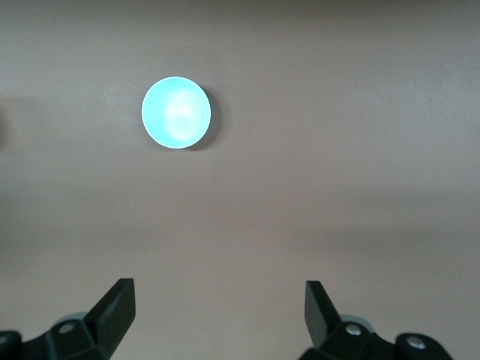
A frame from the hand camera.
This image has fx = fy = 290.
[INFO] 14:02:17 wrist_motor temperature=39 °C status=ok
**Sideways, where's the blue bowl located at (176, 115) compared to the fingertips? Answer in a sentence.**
The left-right offset of the blue bowl located at (176, 115) with respect to the end effector is 4.1 in left.

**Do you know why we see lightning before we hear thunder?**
Light travels much faster than sound, so the flash reaches us first.

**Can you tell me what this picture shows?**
A round, light turquoise object sits on a plain greyish-beige surface, with my two dark gripper fingers at the bottom of the view.

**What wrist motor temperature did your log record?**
39 °C

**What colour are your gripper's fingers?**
Black

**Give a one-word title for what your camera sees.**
Circle

